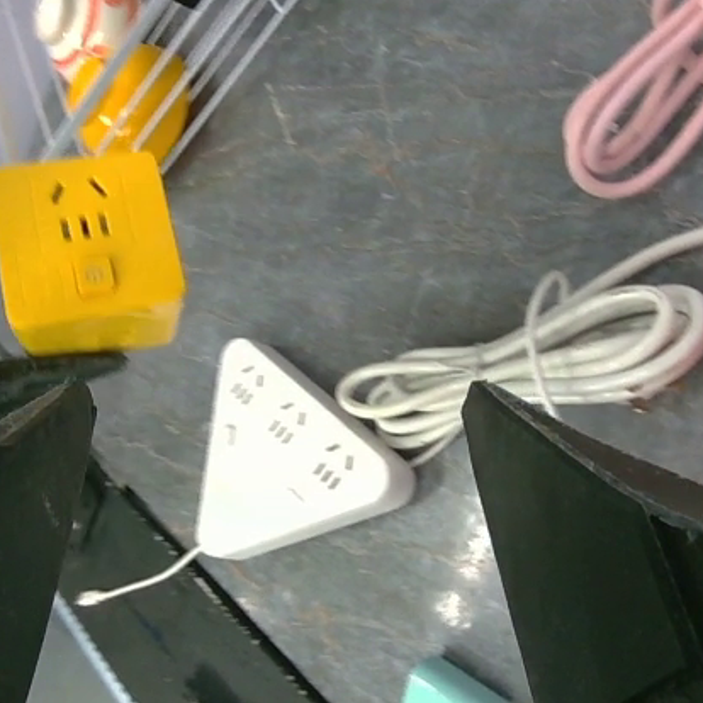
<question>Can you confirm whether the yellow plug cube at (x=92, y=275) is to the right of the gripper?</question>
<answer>No</answer>
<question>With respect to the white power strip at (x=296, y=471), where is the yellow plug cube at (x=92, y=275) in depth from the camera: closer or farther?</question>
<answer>Closer</answer>
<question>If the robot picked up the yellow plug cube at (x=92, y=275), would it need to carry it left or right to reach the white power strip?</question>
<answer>Right</answer>
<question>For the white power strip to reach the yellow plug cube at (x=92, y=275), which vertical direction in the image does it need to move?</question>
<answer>Up</answer>
